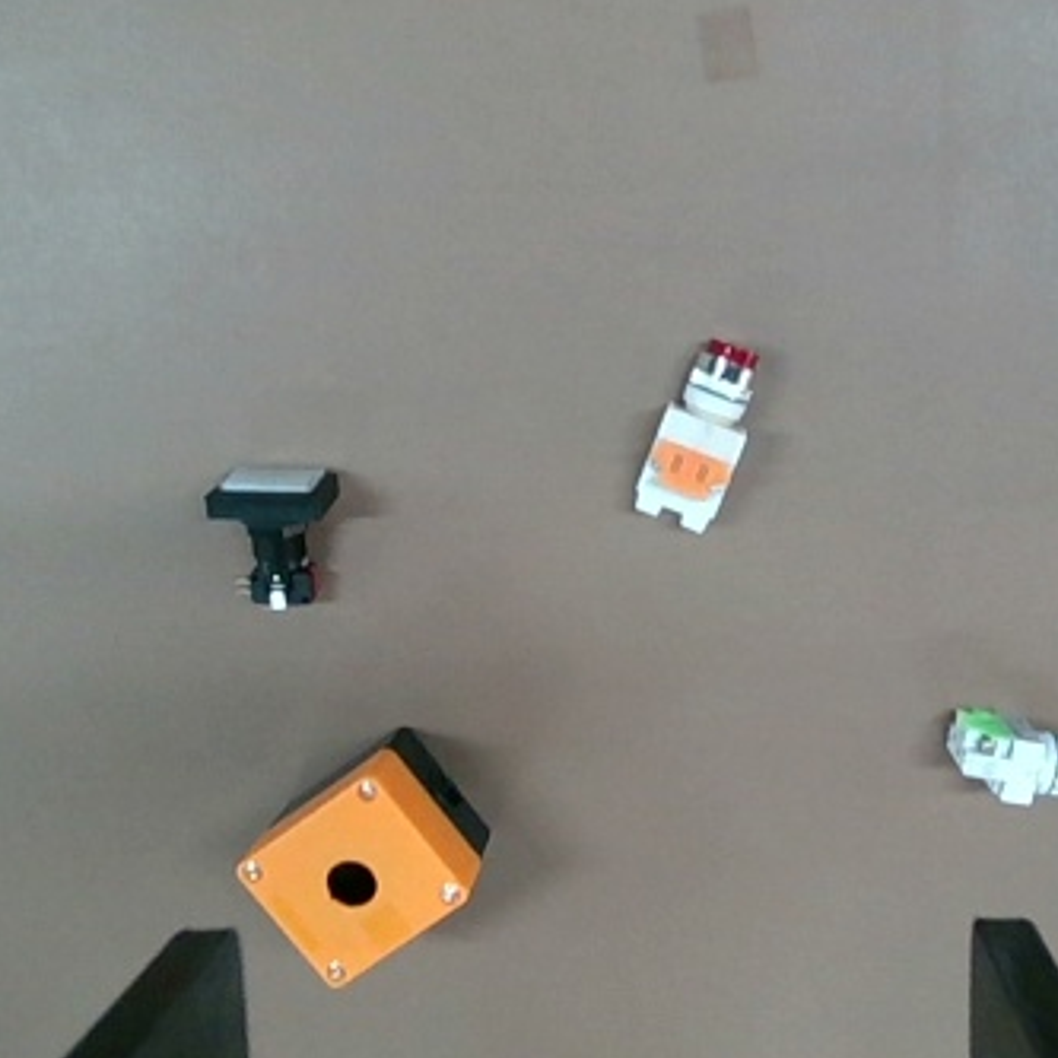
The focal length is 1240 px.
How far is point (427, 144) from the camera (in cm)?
53.5
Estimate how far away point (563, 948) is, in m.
0.603
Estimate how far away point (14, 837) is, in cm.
59.2
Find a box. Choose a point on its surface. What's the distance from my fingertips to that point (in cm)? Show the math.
Where the fingertips would meet: at (615, 952), depth ≈ 16.4 cm
Box: at (366, 859), depth ≈ 52.8 cm
Ahead = object depth - fingertip depth = 52.8 - 16.4 = 36.4 cm
Right of the fingertips ≈ -13.0 cm
Down from the fingertips ≈ 9.8 cm
Straight-line distance = √(ahead² + right² + down²) = √(36.4² + (-13.0)² + 9.8²) = 39.9 cm
